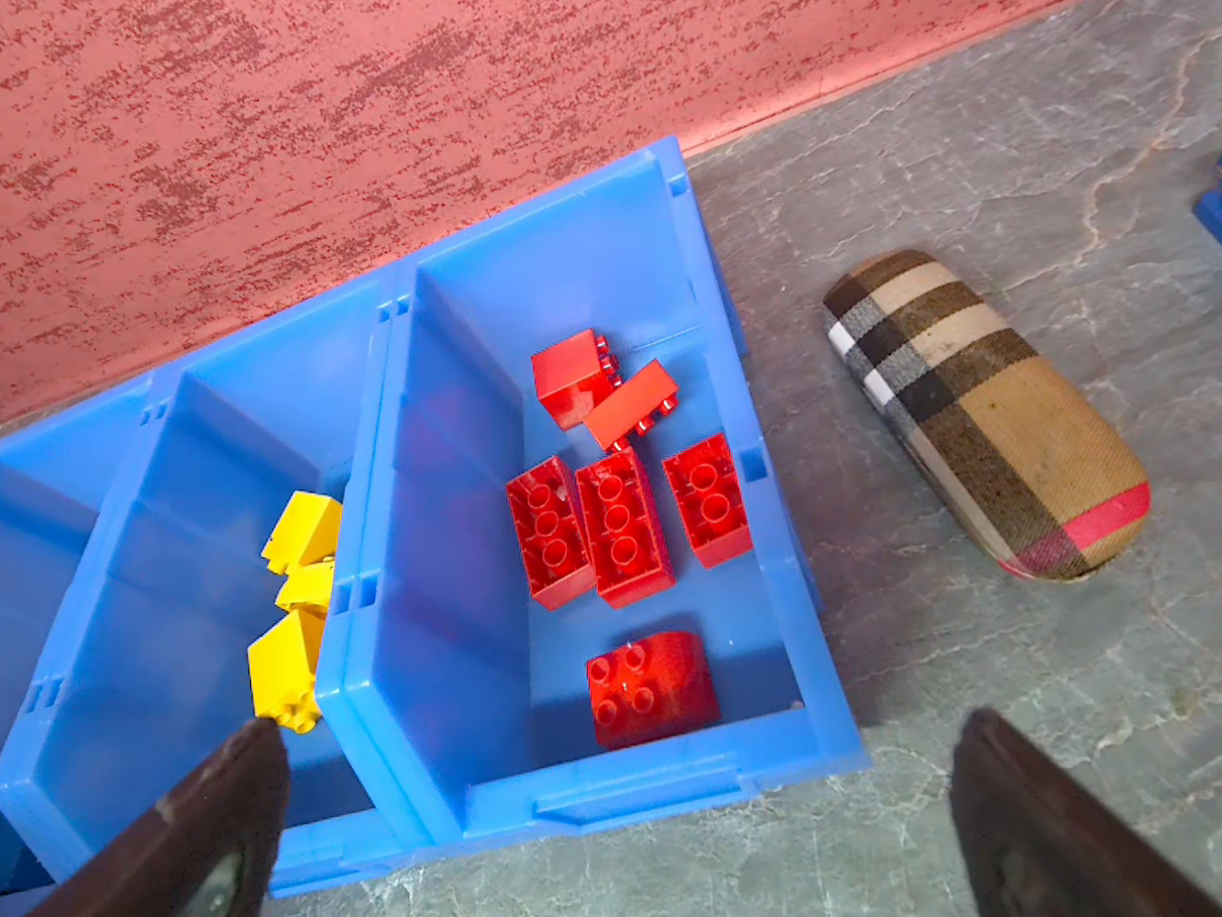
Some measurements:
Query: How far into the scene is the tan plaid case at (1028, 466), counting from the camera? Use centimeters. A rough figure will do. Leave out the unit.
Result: 25
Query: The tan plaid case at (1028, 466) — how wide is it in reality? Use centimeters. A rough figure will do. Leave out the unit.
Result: 6
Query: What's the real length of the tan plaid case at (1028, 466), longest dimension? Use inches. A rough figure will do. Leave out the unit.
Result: 6
